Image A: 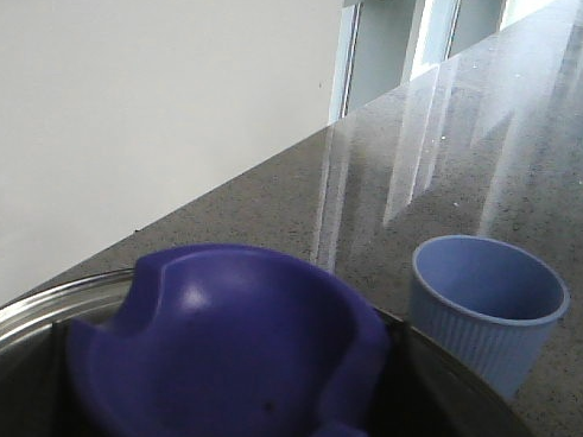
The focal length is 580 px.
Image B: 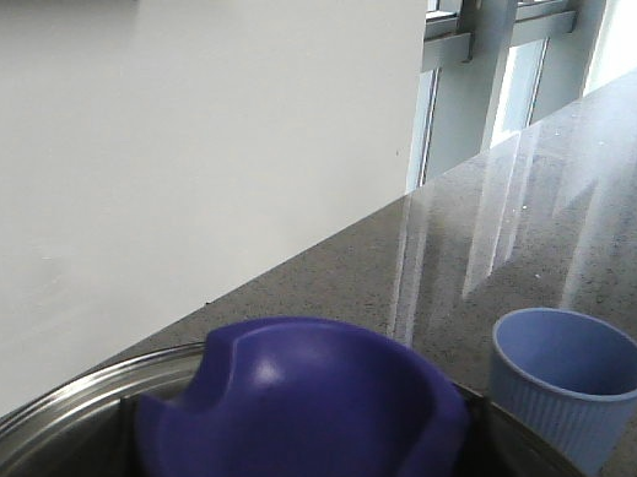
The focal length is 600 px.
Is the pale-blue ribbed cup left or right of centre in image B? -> right
